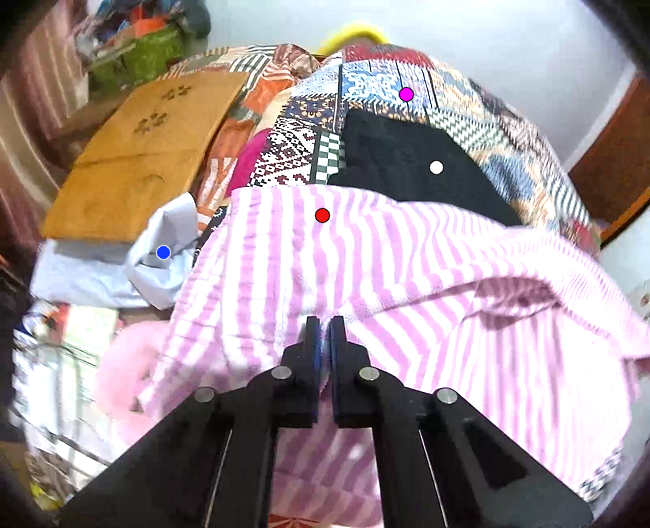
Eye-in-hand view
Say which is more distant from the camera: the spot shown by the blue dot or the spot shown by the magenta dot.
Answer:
That would be the spot shown by the magenta dot.
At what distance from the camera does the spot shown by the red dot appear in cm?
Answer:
The camera is 15.6 centimeters from the spot shown by the red dot.
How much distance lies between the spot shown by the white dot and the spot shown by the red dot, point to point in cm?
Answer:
They're about 21.0 centimeters apart.
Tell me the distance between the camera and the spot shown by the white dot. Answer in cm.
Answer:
I'd say 28.0 centimeters.
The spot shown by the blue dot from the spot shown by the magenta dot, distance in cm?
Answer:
I get 52.6 centimeters.
